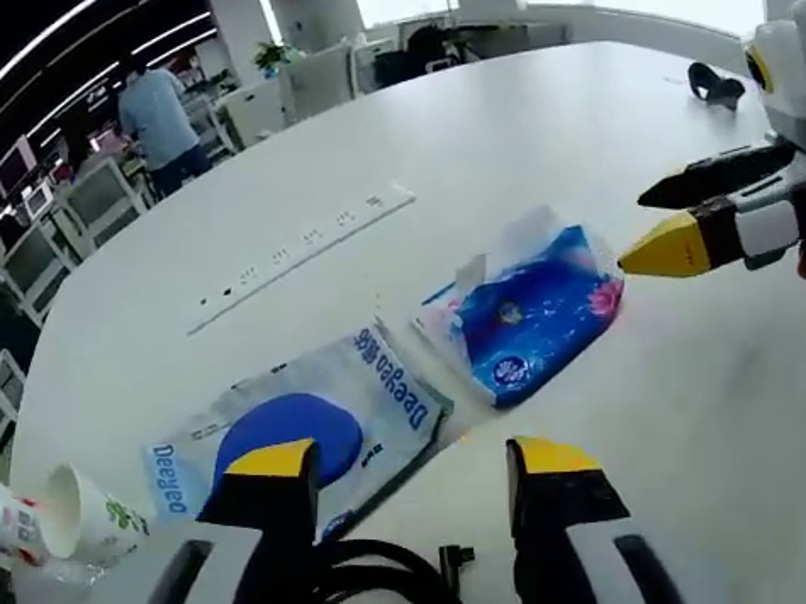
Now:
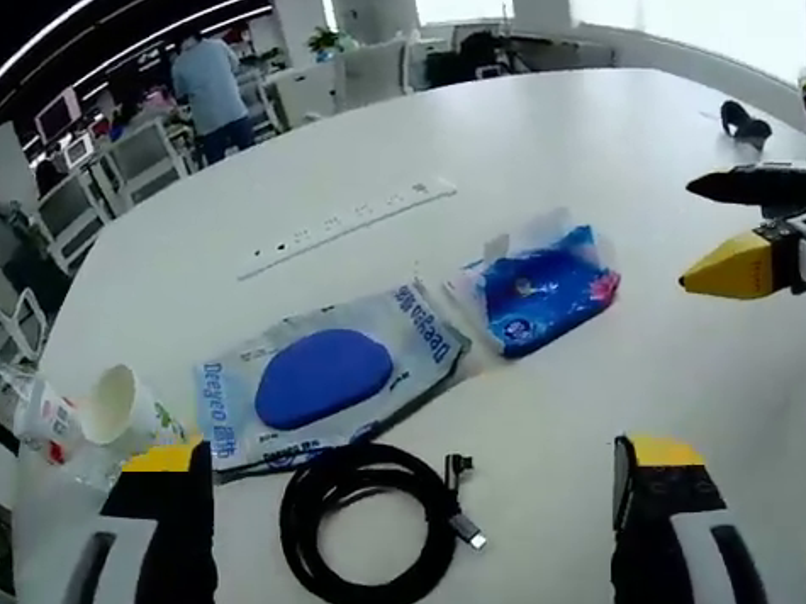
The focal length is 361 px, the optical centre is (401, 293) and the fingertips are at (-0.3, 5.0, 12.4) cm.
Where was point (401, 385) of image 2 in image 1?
[375, 462]
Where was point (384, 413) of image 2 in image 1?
[358, 499]
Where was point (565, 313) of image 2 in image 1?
[564, 338]
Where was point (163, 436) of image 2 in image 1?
[125, 538]
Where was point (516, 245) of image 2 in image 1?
[495, 264]
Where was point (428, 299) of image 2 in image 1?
[394, 346]
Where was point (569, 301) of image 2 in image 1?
[566, 322]
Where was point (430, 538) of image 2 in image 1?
out of view
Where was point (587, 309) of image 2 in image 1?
[590, 329]
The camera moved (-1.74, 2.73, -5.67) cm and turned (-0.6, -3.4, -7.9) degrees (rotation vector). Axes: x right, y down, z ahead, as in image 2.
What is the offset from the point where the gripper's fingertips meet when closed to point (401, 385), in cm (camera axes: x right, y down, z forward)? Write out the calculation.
In image 1: (375, 462)
Lens distortion: too large to triangulate
Depth ≈ 24.8 cm
Right of the camera ≈ 0.0 cm
Down from the camera ≈ 6.5 cm
Offset = (right, down, depth) − fingertips = (0.0, 6.5, 24.8) − (-0.3, 5.0, 12.4) = (0.3, 1.5, 12.4) cm
Would closing now pinch that exact spot? no
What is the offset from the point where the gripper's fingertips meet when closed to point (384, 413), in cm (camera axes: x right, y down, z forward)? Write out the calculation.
In image 1: (358, 499)
Lens distortion: too large to triangulate
Depth ≈ 23.4 cm
Right of the camera ≈ -1.1 cm
Down from the camera ≈ 8.1 cm
Offset = (right, down, depth) − fingertips = (-1.1, 8.1, 23.4) − (-0.3, 5.0, 12.4) = (-0.8, 3.1, 11.0) cm
Would closing now pinch that exact spot? no
